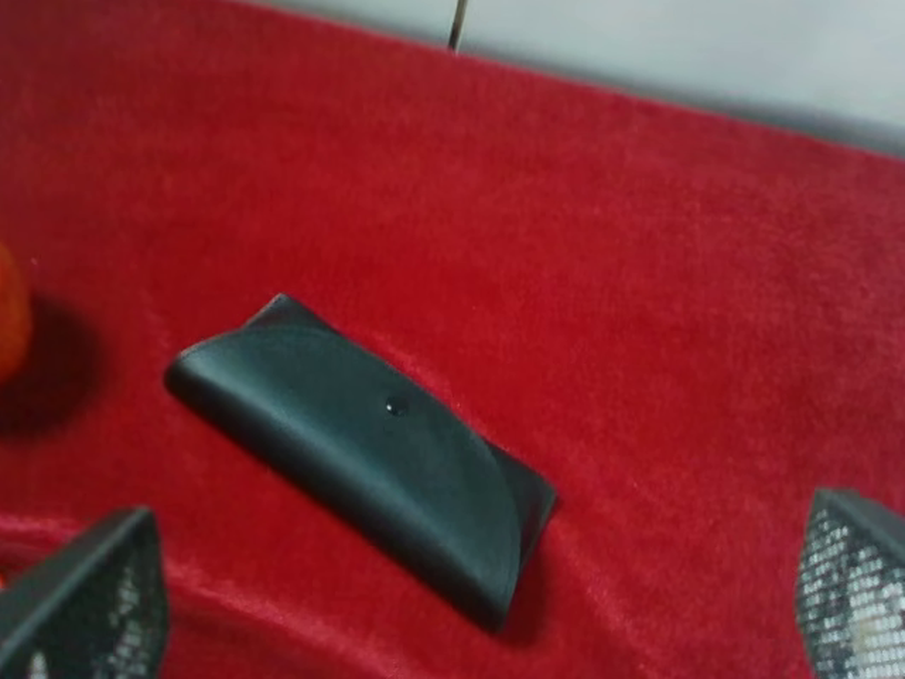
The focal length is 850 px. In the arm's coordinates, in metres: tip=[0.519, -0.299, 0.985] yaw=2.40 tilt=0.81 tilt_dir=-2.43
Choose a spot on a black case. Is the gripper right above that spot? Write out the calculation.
Black case: at (369, 453)
Spot straight below the gripper: (391, 671)
Gap right in the image ≈ -0.013 m
Gap up in the image ≈ 0.082 m
Image right, in the arm's axes = (cos(yaw), sin(yaw)) = (cos(2.40), sin(2.40)) = (-0.737, 0.675)
Image up, in the arm's axes = (-sin(yaw), cos(yaw)) = (-0.675, -0.737)
Move = gap right × image right + gap up × image up = -0.013 × (-0.737, 0.675) + 0.082 × (-0.675, -0.737) = (-0.046, -0.069) m
New position = tip + move = (0.519, -0.299) + (-0.046, -0.069) = (0.473, -0.368) m
Length of the move = √((-0.046)² + (-0.069)²) = 0.083 m
Lined up (within 0.02 m)? 0.083 ≥ 0.02, so no
